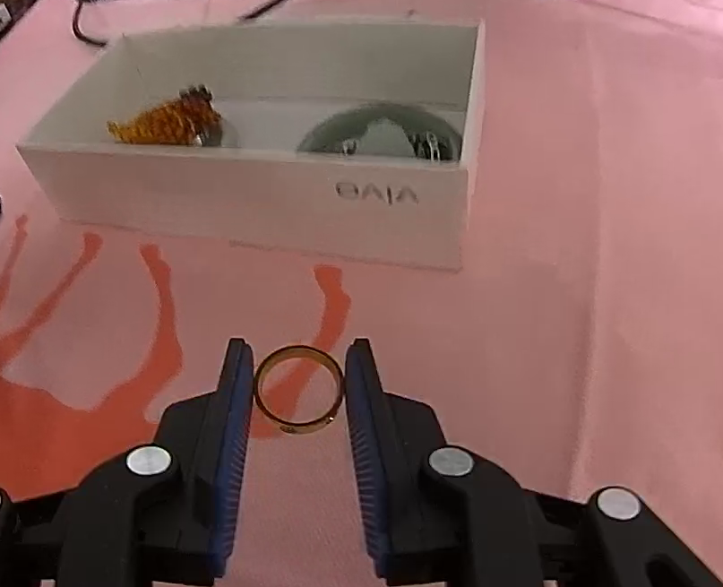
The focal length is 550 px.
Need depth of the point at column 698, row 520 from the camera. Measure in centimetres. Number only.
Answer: 12.4
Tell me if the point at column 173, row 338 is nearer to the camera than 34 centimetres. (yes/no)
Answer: Yes.
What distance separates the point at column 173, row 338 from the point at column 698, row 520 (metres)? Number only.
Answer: 0.178
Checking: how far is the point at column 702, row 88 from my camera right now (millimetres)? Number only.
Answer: 234
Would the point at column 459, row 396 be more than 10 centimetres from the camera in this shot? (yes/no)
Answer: Yes.
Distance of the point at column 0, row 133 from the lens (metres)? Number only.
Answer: 0.293
